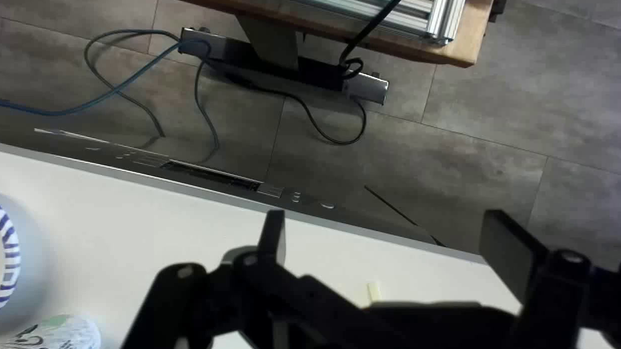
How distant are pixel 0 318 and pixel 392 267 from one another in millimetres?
413

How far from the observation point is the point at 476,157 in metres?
1.328

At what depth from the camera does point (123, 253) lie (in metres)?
0.382

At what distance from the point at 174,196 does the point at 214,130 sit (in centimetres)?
98.2

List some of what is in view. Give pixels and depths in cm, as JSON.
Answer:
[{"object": "counter", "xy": [144, 210], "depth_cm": 37.8}, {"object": "short pale strip", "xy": [373, 291], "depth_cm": 38.7}]

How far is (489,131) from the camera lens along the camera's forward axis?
1318mm

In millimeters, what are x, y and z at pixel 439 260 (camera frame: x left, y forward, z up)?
(-138, 388, -92)

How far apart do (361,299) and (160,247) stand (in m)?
0.219

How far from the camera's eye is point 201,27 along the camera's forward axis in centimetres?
127.4

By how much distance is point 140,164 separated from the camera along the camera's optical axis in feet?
1.426

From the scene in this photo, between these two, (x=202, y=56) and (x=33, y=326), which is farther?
(x=202, y=56)

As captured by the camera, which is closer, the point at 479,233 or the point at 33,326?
the point at 33,326

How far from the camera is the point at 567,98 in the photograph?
4.275 feet

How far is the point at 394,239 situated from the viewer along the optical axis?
1.296 ft

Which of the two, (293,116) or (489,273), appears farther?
(293,116)

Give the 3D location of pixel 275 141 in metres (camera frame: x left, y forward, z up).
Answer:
(0.126, 1.328, 0.121)

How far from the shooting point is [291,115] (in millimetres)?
1317

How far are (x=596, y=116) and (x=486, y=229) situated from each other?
1.521 metres
